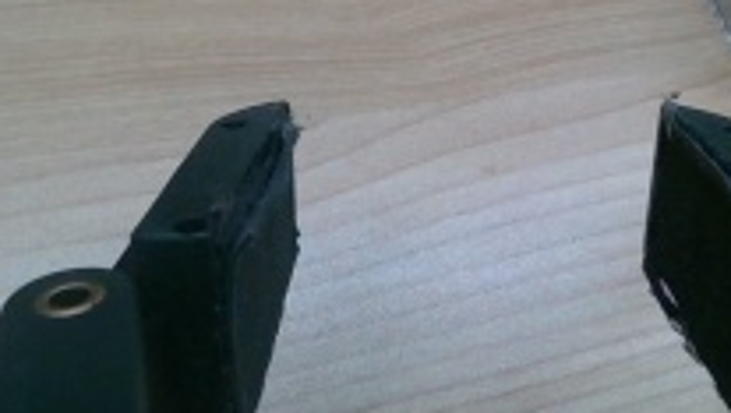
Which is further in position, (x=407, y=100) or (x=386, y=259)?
(x=407, y=100)

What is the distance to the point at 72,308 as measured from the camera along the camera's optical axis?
0.068 meters

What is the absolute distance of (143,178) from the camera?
0.171 metres

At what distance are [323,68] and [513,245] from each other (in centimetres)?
6.4

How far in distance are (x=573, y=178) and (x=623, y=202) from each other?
0.013 m

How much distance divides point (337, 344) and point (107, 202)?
5.8 cm

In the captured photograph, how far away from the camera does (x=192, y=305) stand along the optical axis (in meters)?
0.074

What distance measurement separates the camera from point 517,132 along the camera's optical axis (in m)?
0.185

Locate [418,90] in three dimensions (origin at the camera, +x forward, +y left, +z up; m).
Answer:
(0.189, -0.013, 0.029)

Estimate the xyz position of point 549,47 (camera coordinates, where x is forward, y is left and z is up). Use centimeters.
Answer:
(20.1, -4.9, 4.3)

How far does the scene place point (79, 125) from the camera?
17.6 centimetres

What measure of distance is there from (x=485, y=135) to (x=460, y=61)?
0.024 m

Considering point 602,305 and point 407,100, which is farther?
point 407,100

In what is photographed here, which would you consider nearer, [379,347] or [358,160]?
[379,347]

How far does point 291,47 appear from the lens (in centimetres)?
19.3

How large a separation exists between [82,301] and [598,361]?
4.59 inches

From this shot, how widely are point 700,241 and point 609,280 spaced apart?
3.28 inches

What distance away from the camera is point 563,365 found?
0.515ft

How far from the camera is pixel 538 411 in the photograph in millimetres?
152

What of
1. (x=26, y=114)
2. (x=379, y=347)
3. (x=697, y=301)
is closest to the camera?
(x=697, y=301)

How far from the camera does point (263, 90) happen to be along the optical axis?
0.609 feet

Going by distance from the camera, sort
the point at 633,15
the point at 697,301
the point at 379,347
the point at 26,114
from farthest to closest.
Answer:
1. the point at 633,15
2. the point at 26,114
3. the point at 379,347
4. the point at 697,301

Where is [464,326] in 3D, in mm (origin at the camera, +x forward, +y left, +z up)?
(160, -20, -24)
